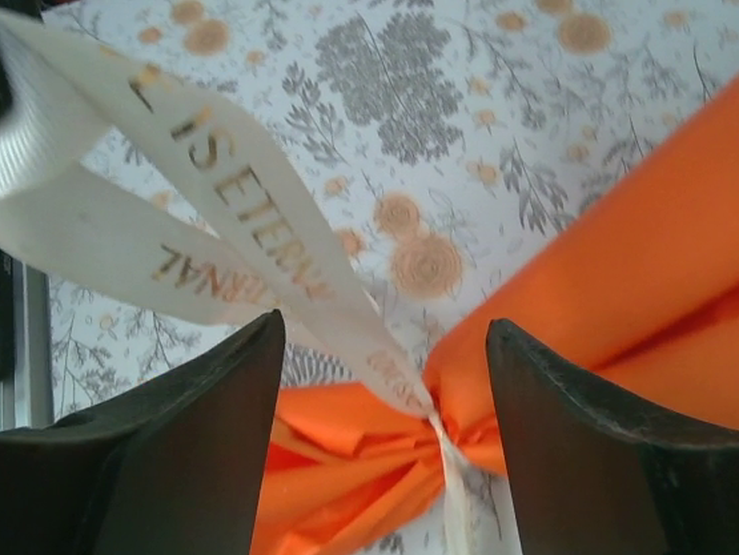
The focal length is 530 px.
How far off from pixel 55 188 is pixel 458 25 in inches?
15.01

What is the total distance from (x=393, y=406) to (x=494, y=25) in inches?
12.28

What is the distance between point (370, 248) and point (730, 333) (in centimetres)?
20.5

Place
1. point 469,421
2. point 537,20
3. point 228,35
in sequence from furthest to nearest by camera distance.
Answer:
1. point 228,35
2. point 537,20
3. point 469,421

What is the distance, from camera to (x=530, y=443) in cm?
10.5

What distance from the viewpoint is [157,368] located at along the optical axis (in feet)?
1.116

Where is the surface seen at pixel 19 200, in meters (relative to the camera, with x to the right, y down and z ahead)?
(-0.060, -0.013, 0.091)

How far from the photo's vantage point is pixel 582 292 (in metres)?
0.235

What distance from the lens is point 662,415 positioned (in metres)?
0.078

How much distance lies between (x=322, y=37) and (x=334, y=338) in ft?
1.092

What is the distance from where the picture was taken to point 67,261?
0.348 feet

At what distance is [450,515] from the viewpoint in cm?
26.5

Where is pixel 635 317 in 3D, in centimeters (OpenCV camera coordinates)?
(11.8, 1.8, 22.7)

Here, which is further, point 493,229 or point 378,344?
point 493,229

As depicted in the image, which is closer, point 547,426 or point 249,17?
point 547,426

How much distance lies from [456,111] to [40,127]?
12.87 inches

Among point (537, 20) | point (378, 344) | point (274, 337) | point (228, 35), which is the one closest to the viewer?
point (274, 337)

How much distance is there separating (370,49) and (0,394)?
1.174 ft

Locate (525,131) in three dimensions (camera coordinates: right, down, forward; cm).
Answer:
(10.9, -10.3, 36.0)

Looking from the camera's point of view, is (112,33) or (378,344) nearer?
(378,344)

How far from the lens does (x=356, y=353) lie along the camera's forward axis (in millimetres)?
183

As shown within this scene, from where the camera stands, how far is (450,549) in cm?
27.2

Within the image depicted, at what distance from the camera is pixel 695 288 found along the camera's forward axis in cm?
22.2
